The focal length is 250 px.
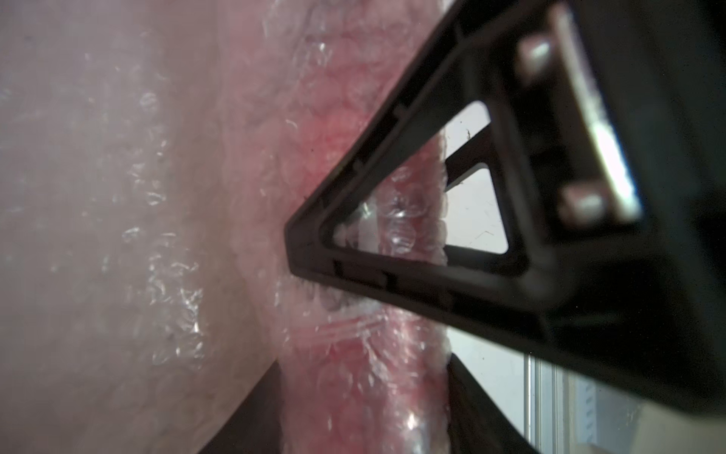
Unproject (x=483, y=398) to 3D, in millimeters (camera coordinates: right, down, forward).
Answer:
(33, 46, 70)

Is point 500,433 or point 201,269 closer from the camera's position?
point 500,433

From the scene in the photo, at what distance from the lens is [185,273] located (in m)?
0.09

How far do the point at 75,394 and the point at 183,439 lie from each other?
3.4 centimetres

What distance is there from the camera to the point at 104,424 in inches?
3.05

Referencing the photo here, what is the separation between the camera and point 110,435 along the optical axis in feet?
0.26

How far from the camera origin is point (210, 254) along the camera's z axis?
9.4cm

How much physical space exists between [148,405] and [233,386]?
0.99 inches

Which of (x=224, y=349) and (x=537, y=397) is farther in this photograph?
(x=537, y=397)

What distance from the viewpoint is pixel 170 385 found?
0.282ft

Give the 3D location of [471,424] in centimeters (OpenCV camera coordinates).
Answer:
(2.9, 5.1, 6.8)

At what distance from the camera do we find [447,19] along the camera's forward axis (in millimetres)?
48

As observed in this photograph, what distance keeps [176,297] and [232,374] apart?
0.03 m

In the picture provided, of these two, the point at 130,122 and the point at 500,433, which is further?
the point at 130,122

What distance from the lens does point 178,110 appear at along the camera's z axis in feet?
0.29

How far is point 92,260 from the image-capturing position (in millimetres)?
78

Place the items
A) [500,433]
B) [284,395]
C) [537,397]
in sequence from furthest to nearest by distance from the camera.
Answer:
1. [537,397]
2. [284,395]
3. [500,433]

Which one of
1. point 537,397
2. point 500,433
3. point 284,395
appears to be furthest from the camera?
point 537,397

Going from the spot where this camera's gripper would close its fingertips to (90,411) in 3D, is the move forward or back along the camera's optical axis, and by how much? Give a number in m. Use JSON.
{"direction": "back", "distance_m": 0.019}

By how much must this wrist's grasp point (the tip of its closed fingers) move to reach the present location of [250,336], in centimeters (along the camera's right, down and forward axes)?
(-4.5, -0.9, 0.4)

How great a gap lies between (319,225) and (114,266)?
0.07 metres

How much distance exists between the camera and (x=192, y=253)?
0.299 feet

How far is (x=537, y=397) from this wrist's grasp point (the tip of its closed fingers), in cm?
20.1

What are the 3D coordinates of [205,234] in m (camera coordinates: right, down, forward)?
(-0.058, 0.004, 0.093)

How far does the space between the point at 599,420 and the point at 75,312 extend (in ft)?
1.40

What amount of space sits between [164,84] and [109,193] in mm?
39

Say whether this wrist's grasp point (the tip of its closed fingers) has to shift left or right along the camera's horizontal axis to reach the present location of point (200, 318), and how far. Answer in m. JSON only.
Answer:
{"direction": "left", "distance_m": 0.059}
